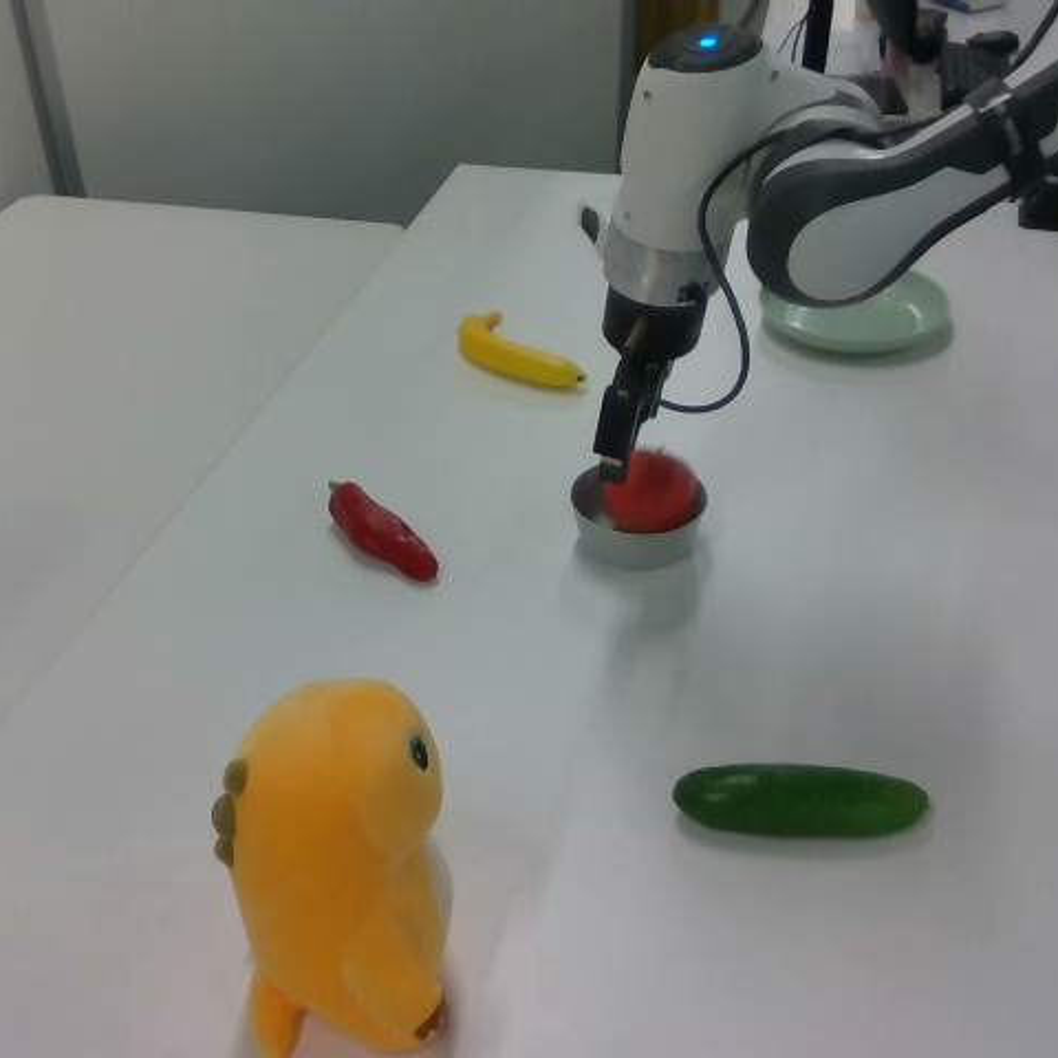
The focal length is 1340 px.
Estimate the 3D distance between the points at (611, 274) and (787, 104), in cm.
16.8
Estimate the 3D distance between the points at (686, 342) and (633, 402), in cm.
6.0
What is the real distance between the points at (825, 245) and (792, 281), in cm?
3.2
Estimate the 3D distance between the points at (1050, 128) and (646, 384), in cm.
33.2
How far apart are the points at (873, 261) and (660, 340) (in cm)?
19.6
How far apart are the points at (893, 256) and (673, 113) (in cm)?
16.7
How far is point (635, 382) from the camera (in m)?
1.019
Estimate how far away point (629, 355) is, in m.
1.015
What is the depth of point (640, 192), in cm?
92.1
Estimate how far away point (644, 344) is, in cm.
100.2
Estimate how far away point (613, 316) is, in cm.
100.9
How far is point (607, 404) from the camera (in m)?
1.013
